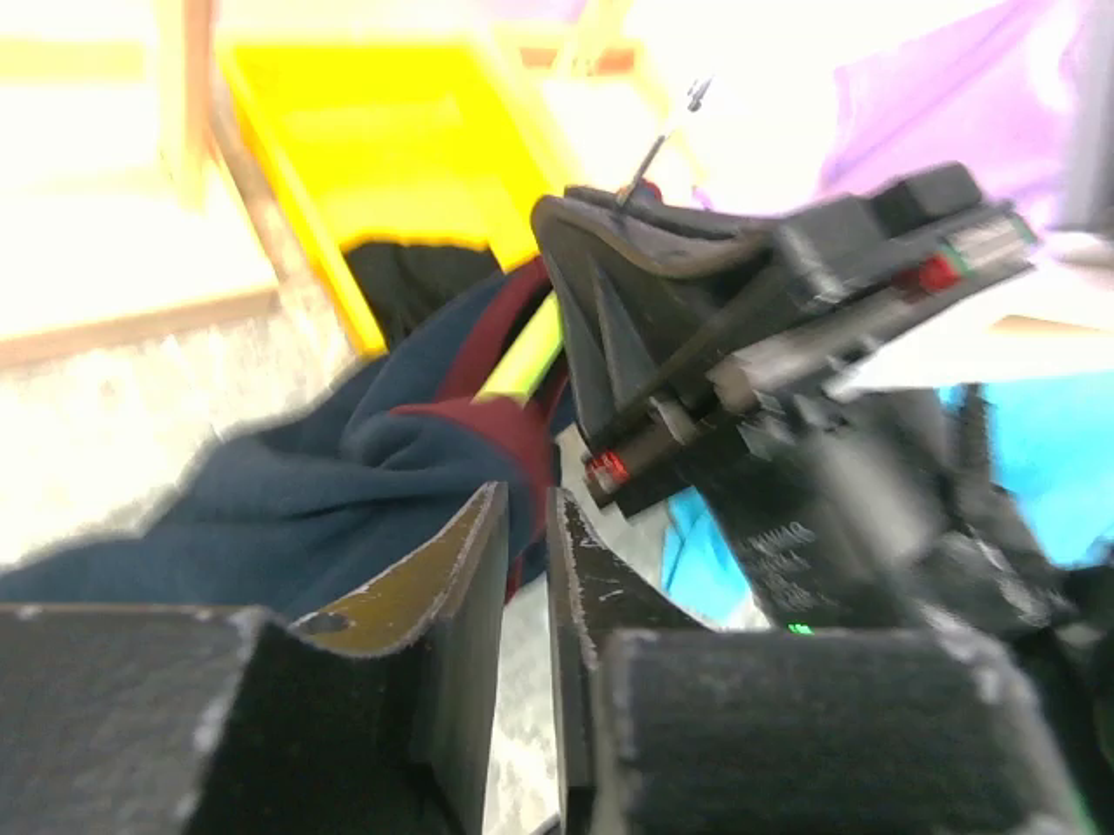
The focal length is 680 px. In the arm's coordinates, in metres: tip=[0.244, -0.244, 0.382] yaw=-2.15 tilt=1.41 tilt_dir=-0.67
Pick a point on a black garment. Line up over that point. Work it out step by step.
Black garment: pixel (409, 279)
Spot straight below the gripper: (281, 689)
Gap right in the image ≈ 0.030 m
Gap up in the image ≈ 0.298 m
Image right, in the arm's axes = (cos(yaw), sin(yaw)) = (cos(-2.15), sin(-2.15)) = (-0.547, -0.837)
Image up, in the arm's axes = (-sin(yaw), cos(yaw)) = (0.837, -0.547)
Move = gap right · image right + gap up · image up = 0.030 · (-0.547, -0.837) + 0.298 · (0.837, -0.547) = (0.233, -0.188) m
New position = tip + move = (0.244, -0.244) + (0.233, -0.188) = (0.477, -0.432) m
Length of the move = √(0.233² + (-0.188)²) = 0.299 m
Already lined up (within 0.02 m)? 0.299 ≥ 0.02, so no
